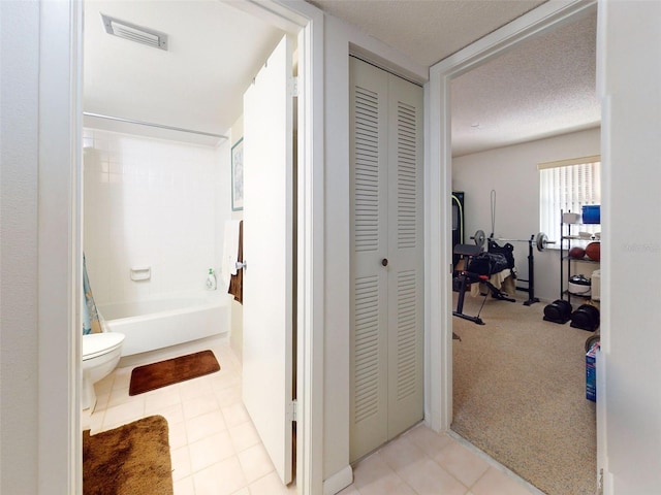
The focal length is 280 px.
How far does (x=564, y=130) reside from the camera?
12.0 feet

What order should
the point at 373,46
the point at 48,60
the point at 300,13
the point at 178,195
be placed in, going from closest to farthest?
the point at 48,60
the point at 300,13
the point at 373,46
the point at 178,195

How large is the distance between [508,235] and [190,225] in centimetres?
464

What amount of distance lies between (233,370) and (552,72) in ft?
11.5

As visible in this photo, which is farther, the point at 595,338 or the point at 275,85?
the point at 595,338

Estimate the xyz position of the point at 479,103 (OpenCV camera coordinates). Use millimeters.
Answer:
(1475, -1424, 2812)

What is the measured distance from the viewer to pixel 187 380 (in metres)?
2.24

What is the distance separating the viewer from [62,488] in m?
0.81

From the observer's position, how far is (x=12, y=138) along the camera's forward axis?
0.74 m

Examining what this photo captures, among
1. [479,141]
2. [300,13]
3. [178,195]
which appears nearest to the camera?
[300,13]

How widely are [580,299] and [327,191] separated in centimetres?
438

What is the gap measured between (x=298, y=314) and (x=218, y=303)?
1886 millimetres

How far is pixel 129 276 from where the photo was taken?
2990 millimetres

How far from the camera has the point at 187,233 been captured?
10.8 feet

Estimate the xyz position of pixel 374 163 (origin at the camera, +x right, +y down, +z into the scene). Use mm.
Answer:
(230, -440, 1488)

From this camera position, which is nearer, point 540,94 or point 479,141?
point 540,94

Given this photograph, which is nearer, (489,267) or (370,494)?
(370,494)

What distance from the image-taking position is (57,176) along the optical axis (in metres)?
0.80

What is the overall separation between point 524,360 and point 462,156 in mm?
3724

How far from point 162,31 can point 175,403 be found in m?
2.25

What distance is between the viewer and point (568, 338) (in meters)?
2.91

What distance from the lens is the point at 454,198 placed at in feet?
16.5

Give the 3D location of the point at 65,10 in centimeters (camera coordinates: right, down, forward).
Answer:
(-74, -67, 80)
